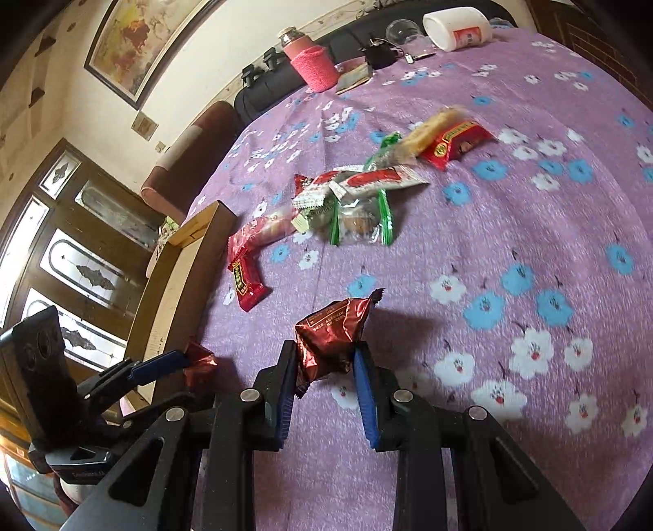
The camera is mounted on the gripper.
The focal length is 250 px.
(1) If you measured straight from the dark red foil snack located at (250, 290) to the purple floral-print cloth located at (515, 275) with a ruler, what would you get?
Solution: In the real scene, the dark red foil snack located at (250, 290) and the purple floral-print cloth located at (515, 275) are separated by 202 millimeters, point to point.
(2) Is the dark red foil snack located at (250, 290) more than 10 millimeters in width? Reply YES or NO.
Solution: YES
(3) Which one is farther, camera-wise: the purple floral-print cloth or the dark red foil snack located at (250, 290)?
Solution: Comparing how far the purple floral-print cloth and the dark red foil snack located at (250, 290) are from the camera, the farther is the dark red foil snack.
